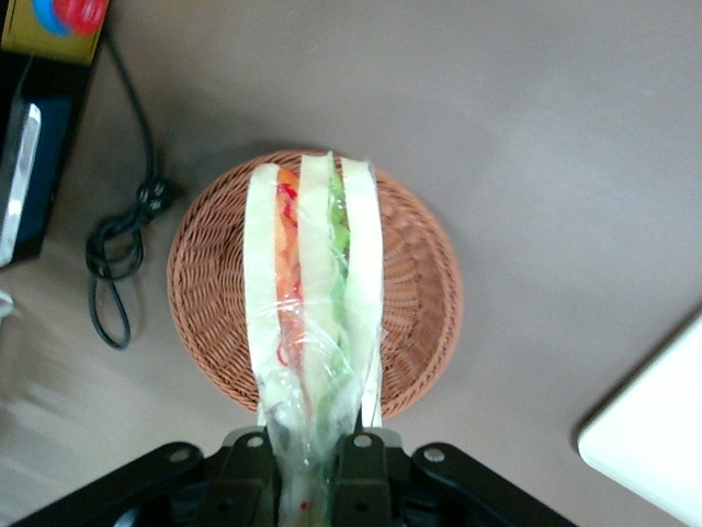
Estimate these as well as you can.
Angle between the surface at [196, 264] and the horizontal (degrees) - 58 deg
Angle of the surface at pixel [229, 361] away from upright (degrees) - 36 deg
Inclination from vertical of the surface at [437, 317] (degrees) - 22 deg
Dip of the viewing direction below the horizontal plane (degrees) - 71 deg
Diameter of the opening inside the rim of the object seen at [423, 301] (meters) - 0.267m
